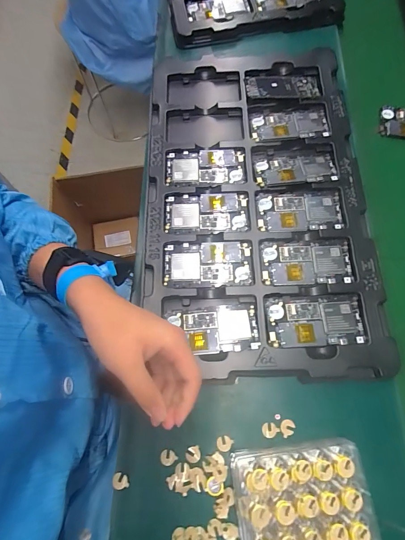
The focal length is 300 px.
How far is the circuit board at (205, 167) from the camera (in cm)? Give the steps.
Endpoints: (165, 169), (245, 166)
Physical size ≈ 13.0 cm
Size in the image = √((245 - 165)² + (169 - 166)²) = 80 px
Distance = focal length · physical size / size in the image = 300 · 13.0 / 80 = 48.8 cm
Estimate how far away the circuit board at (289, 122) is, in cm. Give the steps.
Endpoints: (249, 127), (327, 122)
Physical size ≈ 13.1 cm
Size in the image = √((327 - 249)² + (127 - 122)²) = 78 px
Distance = focal length · physical size / size in the image = 300 · 13.1 / 78 = 50.4 cm
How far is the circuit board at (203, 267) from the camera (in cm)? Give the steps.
Endpoints: (163, 266), (252, 263)
Physical size ≈ 13.0 cm
Size in the image = √((252 - 163)² + (266 - 263)²) = 89 px
Distance = focal length · physical size / size in the image = 300 · 13.0 / 89 = 43.8 cm
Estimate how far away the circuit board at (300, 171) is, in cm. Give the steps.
Endpoints: (253, 171), (334, 164)
Physical size ≈ 12.8 cm
Size in the image = √((334 - 253)² + (171 - 164)²) = 81 px
Distance = focal length · physical size / size in the image = 300 · 12.8 / 81 = 47.4 cm
